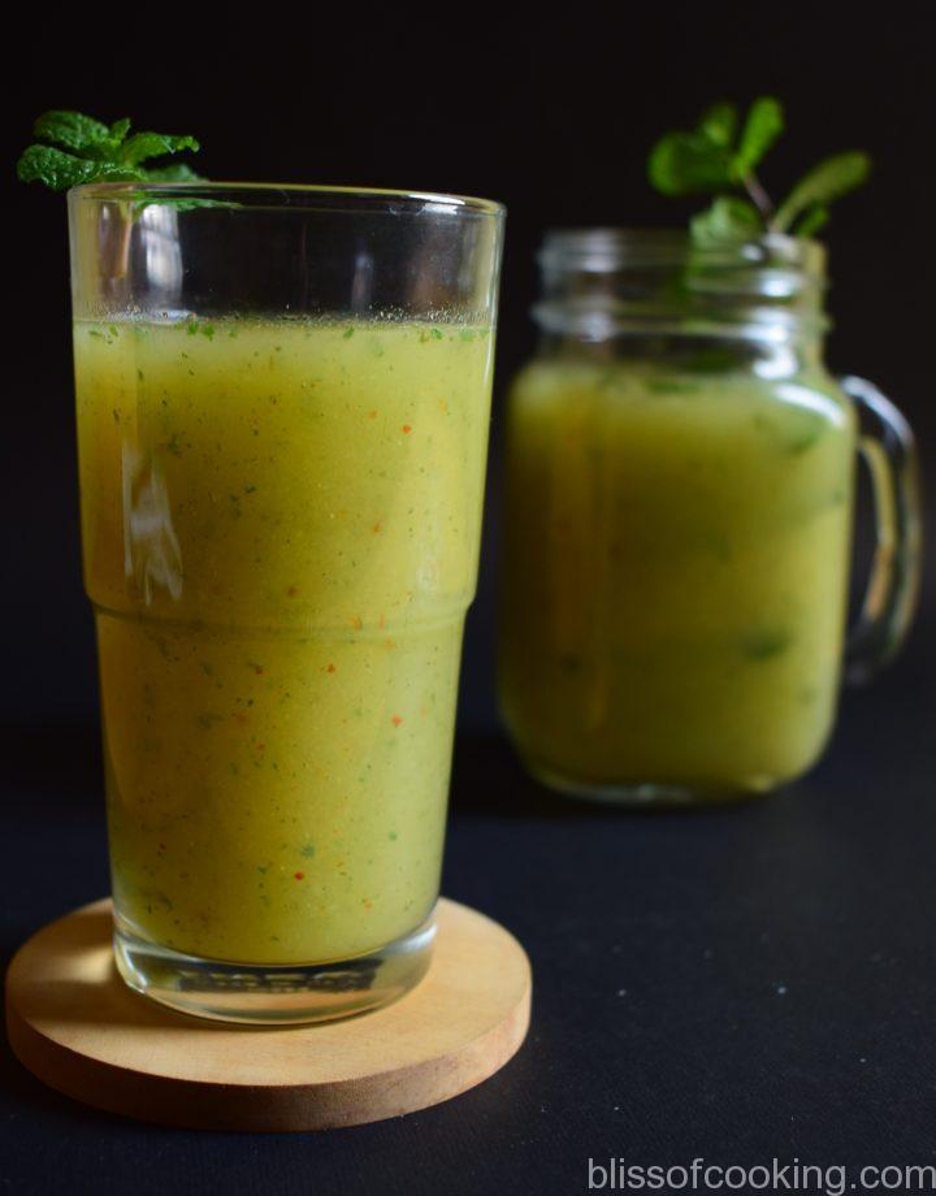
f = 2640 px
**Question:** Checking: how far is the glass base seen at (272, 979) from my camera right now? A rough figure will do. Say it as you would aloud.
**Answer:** four hundred seventy-eight millimetres

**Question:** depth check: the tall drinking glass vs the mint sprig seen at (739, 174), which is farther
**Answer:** the mint sprig

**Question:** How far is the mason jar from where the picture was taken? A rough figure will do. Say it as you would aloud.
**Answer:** six hundred eight millimetres

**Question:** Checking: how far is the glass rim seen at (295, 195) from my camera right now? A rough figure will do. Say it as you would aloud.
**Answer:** four hundred forty-eight millimetres

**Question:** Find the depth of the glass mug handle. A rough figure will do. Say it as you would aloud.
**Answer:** six hundred seventy-six millimetres

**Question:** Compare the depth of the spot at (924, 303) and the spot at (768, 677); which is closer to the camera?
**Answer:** the spot at (768, 677)

